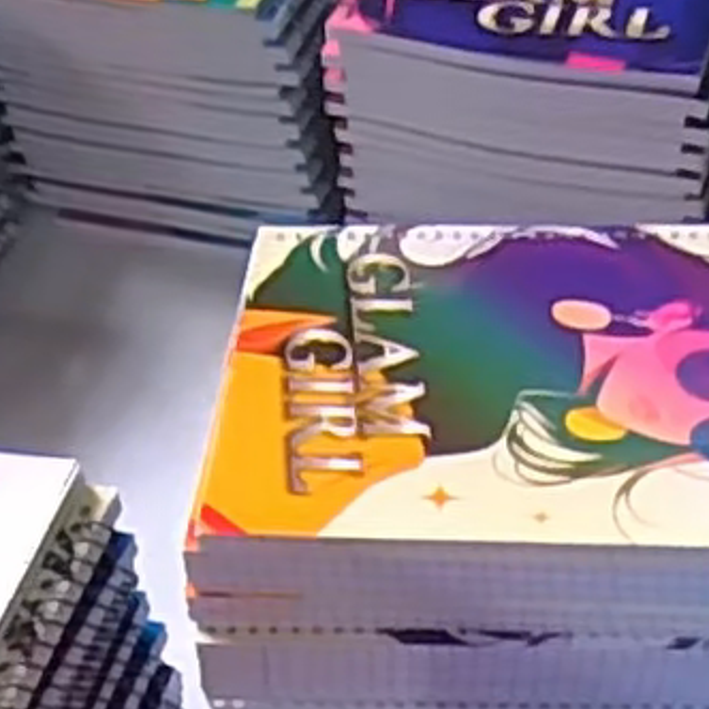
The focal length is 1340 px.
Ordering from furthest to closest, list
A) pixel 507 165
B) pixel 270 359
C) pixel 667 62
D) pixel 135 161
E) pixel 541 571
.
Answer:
pixel 135 161
pixel 507 165
pixel 667 62
pixel 270 359
pixel 541 571

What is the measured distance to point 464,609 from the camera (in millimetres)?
394

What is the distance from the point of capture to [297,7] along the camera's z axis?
56.1 centimetres

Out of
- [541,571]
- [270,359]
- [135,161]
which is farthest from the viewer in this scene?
[135,161]

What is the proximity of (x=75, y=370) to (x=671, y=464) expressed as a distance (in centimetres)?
27.7

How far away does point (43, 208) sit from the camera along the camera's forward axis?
64.1 centimetres

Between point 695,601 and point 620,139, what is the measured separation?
0.684 ft

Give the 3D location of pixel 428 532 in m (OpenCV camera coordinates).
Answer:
(0.021, 0.052, 0.386)

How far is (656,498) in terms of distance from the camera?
38.8 cm

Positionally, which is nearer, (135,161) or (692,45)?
(692,45)

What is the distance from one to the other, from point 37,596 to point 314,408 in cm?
12.0

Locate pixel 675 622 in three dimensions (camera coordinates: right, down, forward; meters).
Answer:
(0.094, 0.078, 0.387)

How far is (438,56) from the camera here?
530 mm

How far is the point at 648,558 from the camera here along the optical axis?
0.378m

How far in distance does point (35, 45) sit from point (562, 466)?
1.072ft

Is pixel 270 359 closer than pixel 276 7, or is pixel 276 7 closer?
pixel 270 359

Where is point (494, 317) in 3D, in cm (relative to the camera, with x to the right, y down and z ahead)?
(4.7, -1.2, 45.0)

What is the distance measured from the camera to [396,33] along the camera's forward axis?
0.535m

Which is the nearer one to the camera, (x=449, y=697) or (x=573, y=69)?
(x=449, y=697)

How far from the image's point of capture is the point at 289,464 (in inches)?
15.91

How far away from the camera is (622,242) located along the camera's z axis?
472 millimetres

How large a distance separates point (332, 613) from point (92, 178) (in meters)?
0.297
